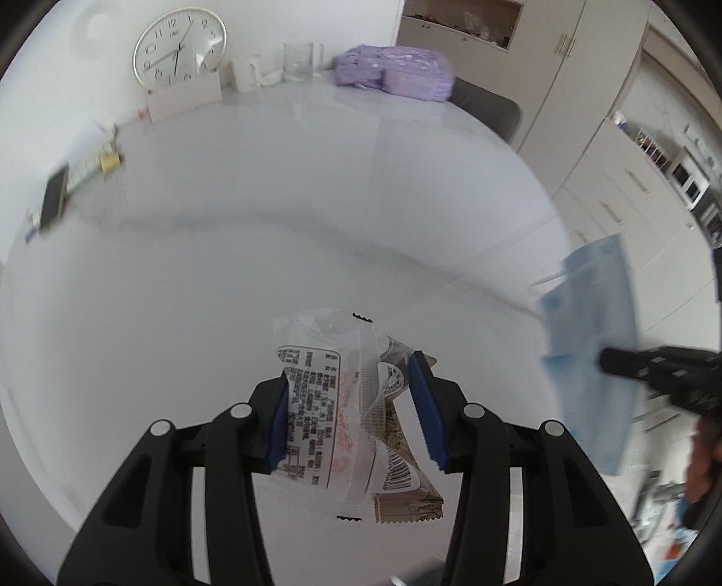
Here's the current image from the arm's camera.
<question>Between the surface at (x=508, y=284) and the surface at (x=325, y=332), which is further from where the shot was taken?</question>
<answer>the surface at (x=508, y=284)</answer>
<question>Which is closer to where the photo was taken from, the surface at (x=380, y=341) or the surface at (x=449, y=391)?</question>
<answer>That's the surface at (x=449, y=391).</answer>
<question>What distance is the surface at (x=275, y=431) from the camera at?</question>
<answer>Depth: 2.9 inches.</answer>
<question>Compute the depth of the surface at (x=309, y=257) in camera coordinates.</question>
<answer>It's about 11.9 inches away.</answer>
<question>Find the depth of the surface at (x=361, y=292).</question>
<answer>About 11.3 inches from the camera.</answer>
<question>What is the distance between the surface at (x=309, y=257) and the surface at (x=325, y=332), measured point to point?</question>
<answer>Best guess: 7.8 inches.</answer>
